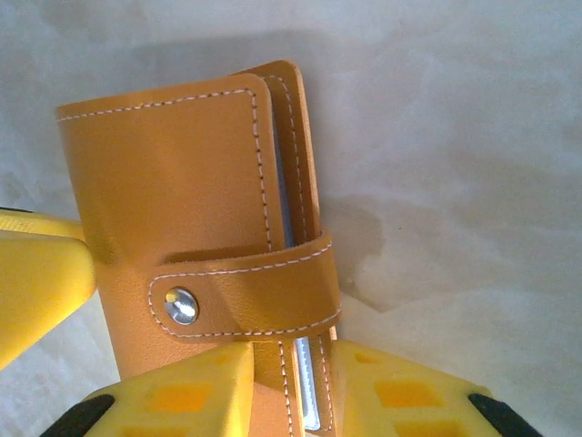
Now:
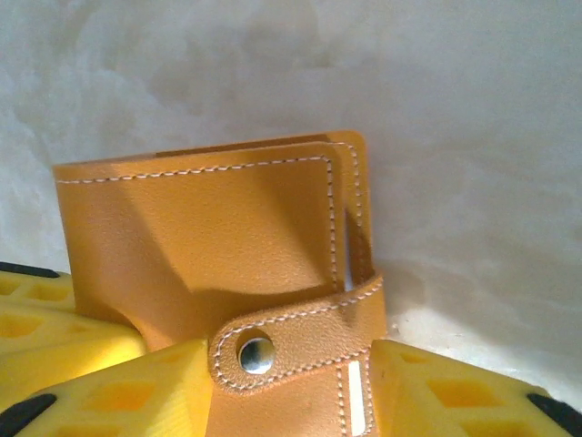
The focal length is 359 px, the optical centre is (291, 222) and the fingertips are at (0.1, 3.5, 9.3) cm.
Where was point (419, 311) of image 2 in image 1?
[377, 257]
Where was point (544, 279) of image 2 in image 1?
[527, 200]
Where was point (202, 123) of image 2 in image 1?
[108, 51]
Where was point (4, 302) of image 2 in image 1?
out of view
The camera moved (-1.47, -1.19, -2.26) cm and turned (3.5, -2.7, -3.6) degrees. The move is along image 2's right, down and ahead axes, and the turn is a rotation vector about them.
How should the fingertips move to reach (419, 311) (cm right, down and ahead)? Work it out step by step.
In image 1: (377, 257)
Lens distortion: small
With the camera's turn undone = (377, 257) rotated by (-3.5, 2.7, 3.6) degrees = (393, 286)
Shift in x = 393 - 419 = -26 px
Pixels from centre = 393 - 291 = 102 px
Depth = (focal length · move right - pixels from centre · move ahead) / shift = (359 · (-1.47) - 102 · (-2.26)) / (-26) = (-527.73 - (-230.52)) / (-26) = -297.21 / (-26) = 11.4 cm
Right of the camera = (x - centre x) · depth / focal length = (419 - 291) · 11.4 / 359 = 4.1 cm
Down from the camera = (y - centre y) · depth / focal length = (311 - 222) · 11.4 / 359 = 2.8 cm
Offset = (right, down, depth) - fingertips = (4.1, 2.8, 11.4) - (0.1, 3.5, 9.3) = (4.0, -0.7, 2.1) cm
Between the fingers? no
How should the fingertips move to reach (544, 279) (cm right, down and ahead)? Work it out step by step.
In image 1: (527, 200)
Lens distortion: small
With the camera's turn undone = (527, 200) rotated by (-3.5, 2.7, 3.6) degrees = (552, 237)
Shift in y = 237 - 279 = -42 px
Pixels from centre = 237 - 222 = 15 px
Depth = (focal length · move down - pixels from centre · move ahead) / shift = (359 · (-1.19) - 15 · (-2.26)) / (-42) = (-427.21 - (-33.9)) / (-42) = -393.31 / (-42) = 9.4 cm
Right of the camera = (x - centre x) · depth / focal length = (544 - 291) · 9.4 / 359 = 6.6 cm
Down from the camera = (y - centre y) · depth / focal length = (279 - 222) · 9.4 / 359 = 1.5 cm
Offset = (right, down, depth) - fingertips = (6.6, 1.5, 9.4) - (0.1, 3.5, 9.3) = (6.5, -2.0, 0.1) cm
Between the fingers? no
